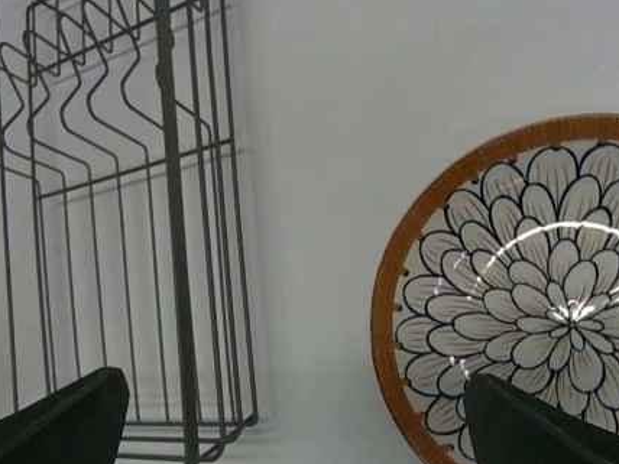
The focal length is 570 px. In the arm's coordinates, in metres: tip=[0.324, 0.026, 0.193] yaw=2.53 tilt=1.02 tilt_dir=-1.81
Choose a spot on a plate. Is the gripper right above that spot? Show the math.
Plate: pixel (573, 263)
Where the gripper would land: (474, 357)
Gap right in the picture: about 0.053 m
Gap up in the picture: about 0.050 m
Picture right, in the arm's axes = (cos(yaw), sin(yaw)) = (cos(2.53), sin(2.53)) = (-0.819, 0.574)
Picture up, in the arm's axes = (-sin(yaw), cos(yaw)) = (-0.574, -0.819)
Move = gap right * picture right + gap up * picture up = 0.053 * (-0.819, 0.574) + 0.050 * (-0.574, -0.819) = (-0.072, -0.011) m
Target = tip + move = (0.324, 0.026) + (-0.072, -0.011) = (0.252, 0.015) m
Length of the move = sqrt((-0.072)^2 + (-0.011)^2) = 0.073 m
Lined up (within 0.02 m)? 0.073 >= 0.02, so no
